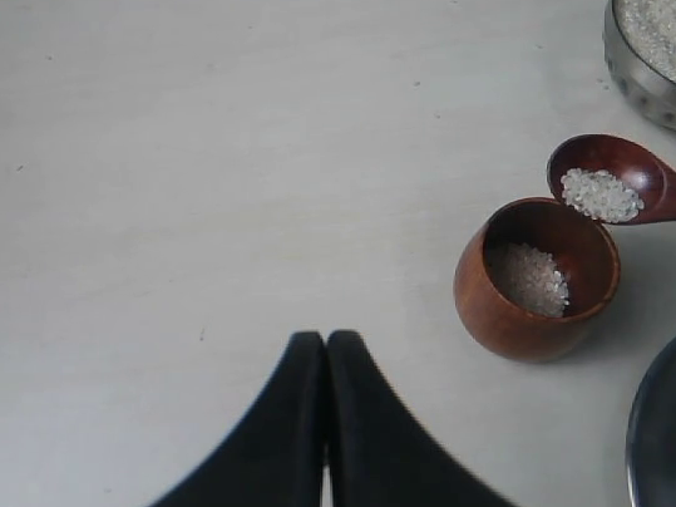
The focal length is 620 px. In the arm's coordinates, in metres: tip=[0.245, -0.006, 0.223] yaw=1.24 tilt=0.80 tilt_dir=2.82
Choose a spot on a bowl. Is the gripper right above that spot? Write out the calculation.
Bowl: pixel (516, 333)
Spot straight below the gripper: (324, 460)
Error right in the image ≈ 0.095 m
Error up in the image ≈ 0.055 m
Image right, in the arm's axes = (cos(yaw), sin(yaw)) = (cos(1.24), sin(1.24)) = (0.325, 0.946)
Image up, in the arm's axes = (-sin(yaw), cos(yaw)) = (-0.946, 0.325)
Move = error right * image right + error up * image up = 0.095 * (0.325, 0.946) + 0.055 * (-0.946, 0.325) = (-0.021, 0.108) m
Goal = tip + move = (0.245, -0.006) + (-0.021, 0.108) = (0.224, 0.102) m
Distance to move = sqrt((-0.021)^2 + 0.108^2) = 0.110 m
Lined up (within 0.02 m)? 0.110 >= 0.02, so no
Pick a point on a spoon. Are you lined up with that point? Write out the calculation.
Spoon: pixel (672, 198)
Spot straight below the gripper: (324, 460)
Error right in the image ≈ 0.171 m
Error up in the image ≈ 0.115 m
Image right, in the arm's axes = (cos(yaw), sin(yaw)) = (cos(1.24), sin(1.24)) = (0.325, 0.946)
Image up, in the arm's axes = (-sin(yaw), cos(yaw)) = (-0.946, 0.325)
Move = error right * image right + error up * image up = 0.171 * (0.325, 0.946) + 0.115 * (-0.946, 0.325) = (-0.053, 0.199) m
Goal = tip + move = (0.245, -0.006) + (-0.053, 0.199) = (0.192, 0.193) m
Distance to move = sqrt((-0.053)^2 + 0.199^2) = 0.206 m
Lined up (within 0.02 m)? 0.206 >= 0.02, so no
